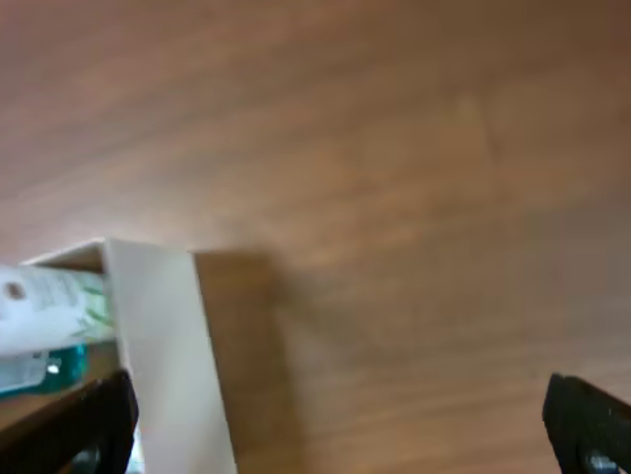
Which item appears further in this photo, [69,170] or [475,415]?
[69,170]

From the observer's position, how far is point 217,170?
1.242 feet

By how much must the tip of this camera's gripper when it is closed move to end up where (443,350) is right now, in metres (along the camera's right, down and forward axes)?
(0.087, 0.049, 0.213)

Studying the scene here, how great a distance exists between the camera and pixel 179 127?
395 mm

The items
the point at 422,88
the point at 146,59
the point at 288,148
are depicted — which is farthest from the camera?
the point at 146,59

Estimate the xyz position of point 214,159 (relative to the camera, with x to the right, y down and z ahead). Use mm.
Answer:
(-87, -67, 381)

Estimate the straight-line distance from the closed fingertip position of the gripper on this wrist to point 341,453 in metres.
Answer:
0.257

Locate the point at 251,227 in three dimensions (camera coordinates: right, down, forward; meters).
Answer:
(-0.052, -0.008, 0.362)

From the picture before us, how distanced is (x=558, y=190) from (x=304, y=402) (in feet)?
0.818

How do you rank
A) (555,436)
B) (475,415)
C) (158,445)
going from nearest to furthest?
1. (555,436)
2. (158,445)
3. (475,415)

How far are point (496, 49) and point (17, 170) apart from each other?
0.455m

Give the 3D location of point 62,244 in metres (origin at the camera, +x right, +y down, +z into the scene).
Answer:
(-0.232, 0.007, 0.411)

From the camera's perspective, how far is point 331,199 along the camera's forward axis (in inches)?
13.65

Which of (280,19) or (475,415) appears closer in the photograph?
(475,415)

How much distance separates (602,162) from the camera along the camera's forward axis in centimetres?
29.4

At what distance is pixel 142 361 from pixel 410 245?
0.200m

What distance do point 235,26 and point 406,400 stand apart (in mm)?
353

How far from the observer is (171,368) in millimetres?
298

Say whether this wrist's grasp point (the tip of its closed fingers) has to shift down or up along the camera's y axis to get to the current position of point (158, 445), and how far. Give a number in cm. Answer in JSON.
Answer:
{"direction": "down", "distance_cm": 9.0}

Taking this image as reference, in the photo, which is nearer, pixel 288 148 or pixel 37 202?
pixel 288 148

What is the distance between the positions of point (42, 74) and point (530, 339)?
51.1 cm

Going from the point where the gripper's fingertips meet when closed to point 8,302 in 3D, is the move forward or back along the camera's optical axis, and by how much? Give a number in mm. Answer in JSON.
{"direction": "forward", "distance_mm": 153}

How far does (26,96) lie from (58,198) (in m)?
0.117

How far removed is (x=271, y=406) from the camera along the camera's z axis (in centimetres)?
33.7

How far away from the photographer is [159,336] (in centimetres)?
29.7

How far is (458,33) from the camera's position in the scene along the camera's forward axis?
1.106 feet

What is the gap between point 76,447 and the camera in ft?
0.252
